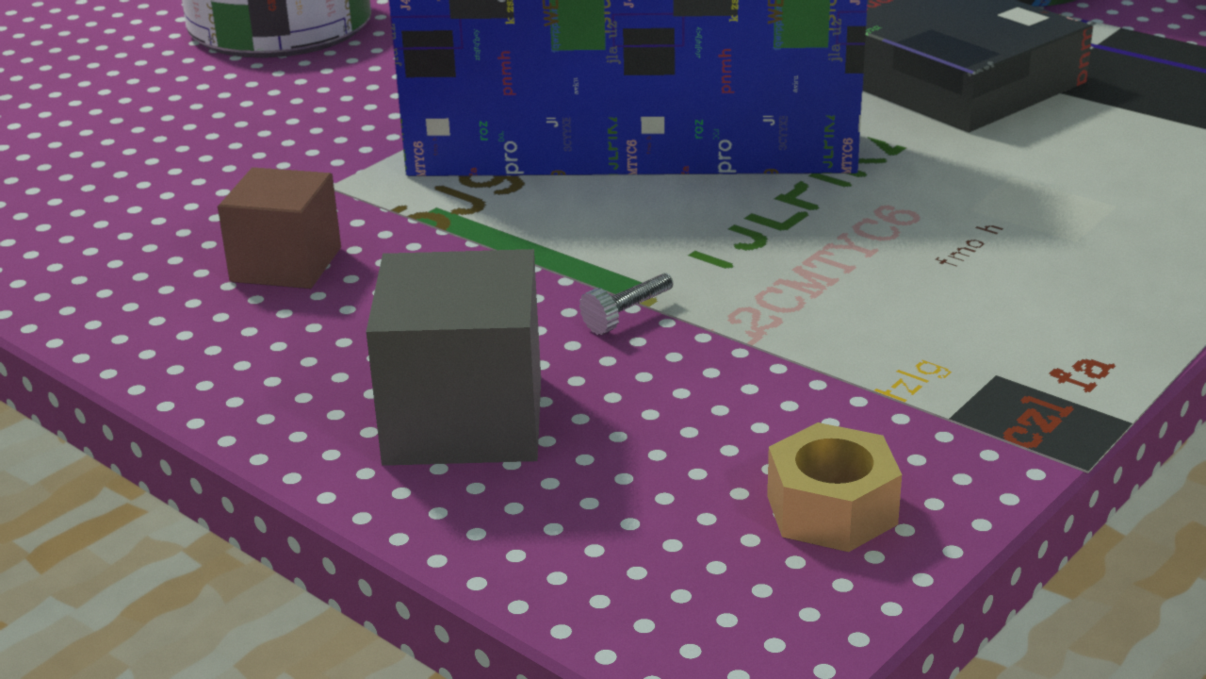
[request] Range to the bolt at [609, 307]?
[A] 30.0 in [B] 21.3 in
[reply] [B]
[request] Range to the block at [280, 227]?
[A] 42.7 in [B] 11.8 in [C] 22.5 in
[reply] [C]
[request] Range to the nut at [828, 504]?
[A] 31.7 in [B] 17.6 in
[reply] [B]
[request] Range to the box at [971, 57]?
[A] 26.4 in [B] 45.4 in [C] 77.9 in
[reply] [A]
